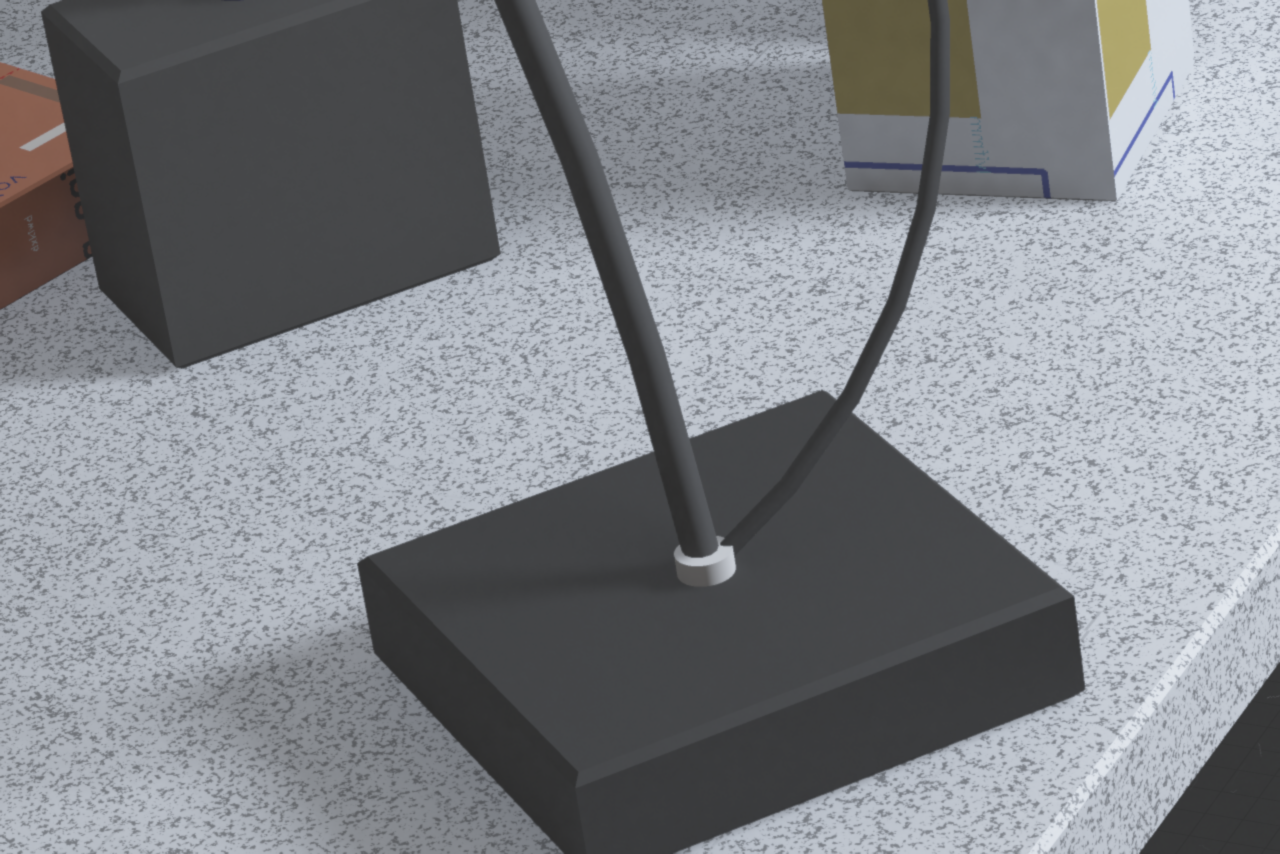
How far into the scene is the point at (83,823), counting from the camera? In meters, please. No need to be exact. Return JSON. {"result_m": 1.2}
How far into the scene is the point at (394,480), counting from the camera? In meters, please. No need to be exact. Return JSON. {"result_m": 1.3}
How far into the scene is the point at (40,52), counting from the camera? In meters, please. No need to be exact. Return JSON. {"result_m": 1.5}
How far into the scene is the point at (849,436), counting from the camera? In meters, please. No need to be exact. Return JSON. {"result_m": 1.2}
How far into the scene is the point at (122,109), counting from the camera? In meters, please. No need to be exact. Return JSON. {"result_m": 1.3}
How far into the scene is the point at (485,190), counting from the camera? In meters, please. No need to be exact. Return JSON. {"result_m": 1.4}
